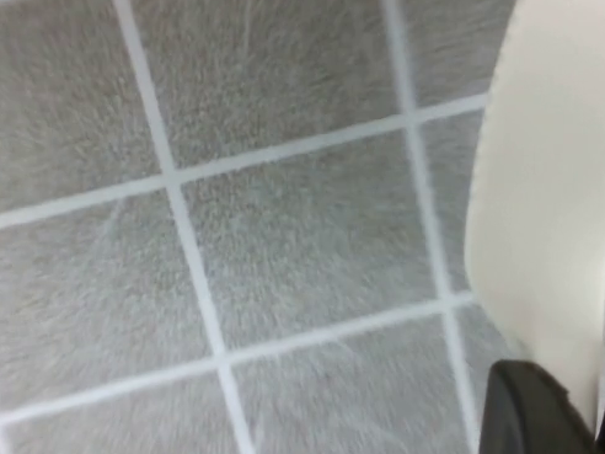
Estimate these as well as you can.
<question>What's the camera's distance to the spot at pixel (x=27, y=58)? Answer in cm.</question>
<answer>About 13.6 centimeters.</answer>
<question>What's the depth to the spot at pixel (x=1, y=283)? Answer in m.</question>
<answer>Maybe 0.144 meters.</answer>
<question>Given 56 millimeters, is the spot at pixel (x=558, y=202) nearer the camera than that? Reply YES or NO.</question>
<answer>NO</answer>
